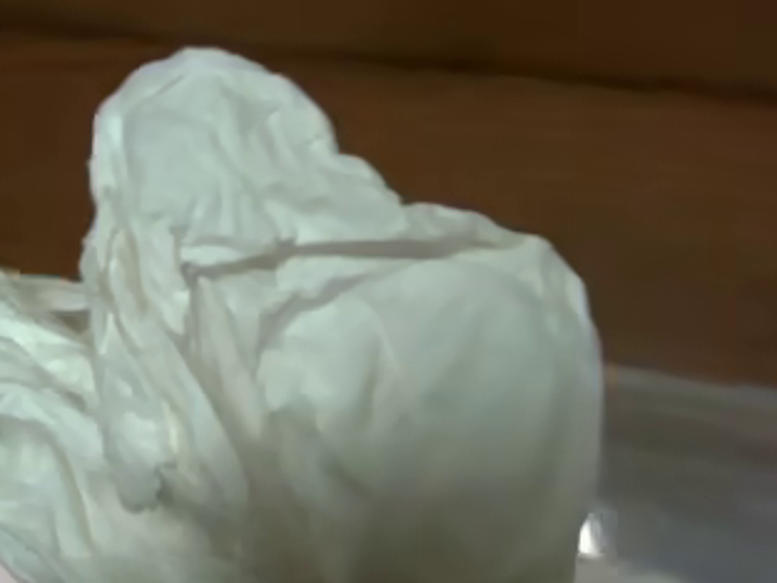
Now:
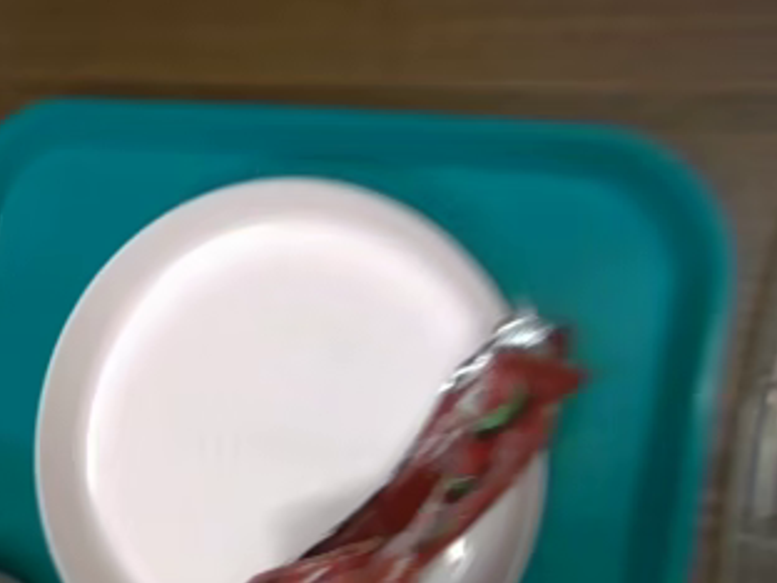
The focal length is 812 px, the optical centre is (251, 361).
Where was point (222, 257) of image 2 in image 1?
out of view
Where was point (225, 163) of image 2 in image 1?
hidden
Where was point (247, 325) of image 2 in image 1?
hidden
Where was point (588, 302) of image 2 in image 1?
hidden
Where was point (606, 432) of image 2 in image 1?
out of view
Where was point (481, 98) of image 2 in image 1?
hidden
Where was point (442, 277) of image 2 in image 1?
hidden
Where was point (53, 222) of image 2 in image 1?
out of view
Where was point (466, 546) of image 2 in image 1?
out of view
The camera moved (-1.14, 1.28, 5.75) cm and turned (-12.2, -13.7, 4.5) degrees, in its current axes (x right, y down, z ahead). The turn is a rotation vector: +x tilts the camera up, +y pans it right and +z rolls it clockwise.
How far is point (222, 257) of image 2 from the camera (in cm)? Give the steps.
Match in image 1: out of view, so can't triangulate
Depth by eye ≈ 30.5 cm
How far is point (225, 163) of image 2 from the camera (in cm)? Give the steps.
Match in image 1: hidden, so can't triangulate
Depth by eye ≈ 31.7 cm
